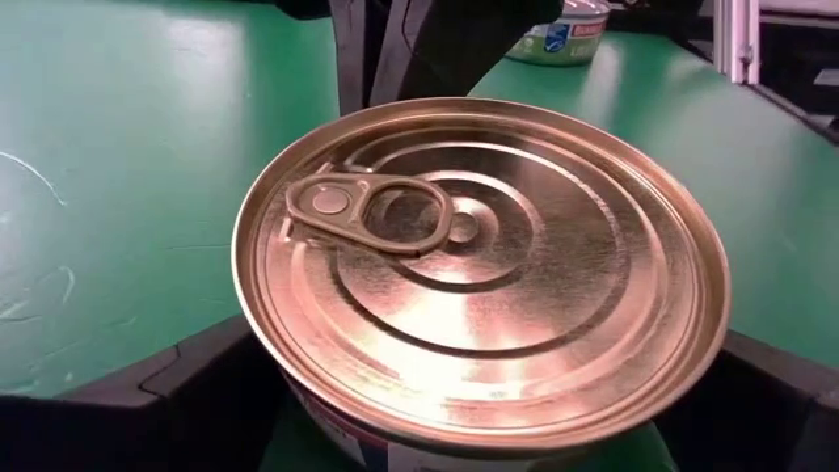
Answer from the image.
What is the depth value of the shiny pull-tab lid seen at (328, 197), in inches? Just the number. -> 3.4
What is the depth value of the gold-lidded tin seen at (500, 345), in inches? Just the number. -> 2.6
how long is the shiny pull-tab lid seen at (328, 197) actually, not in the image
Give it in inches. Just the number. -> 1.3
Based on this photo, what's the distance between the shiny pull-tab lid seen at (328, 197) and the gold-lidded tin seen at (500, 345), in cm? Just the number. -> 4.5
